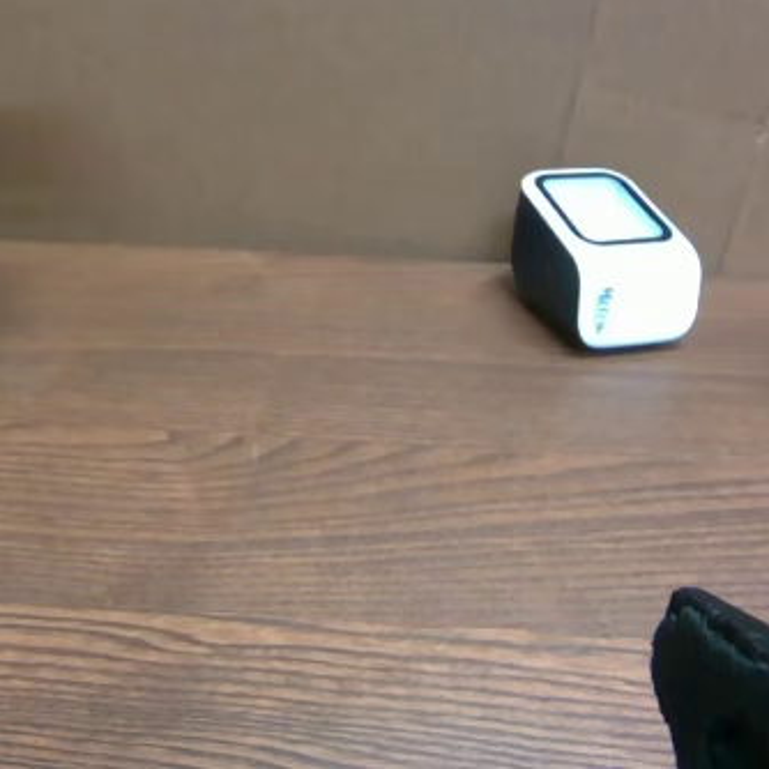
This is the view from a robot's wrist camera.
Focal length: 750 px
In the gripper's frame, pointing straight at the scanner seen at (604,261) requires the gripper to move down.
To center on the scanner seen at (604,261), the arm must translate right.
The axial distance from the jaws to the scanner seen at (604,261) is 37.5 centimetres.
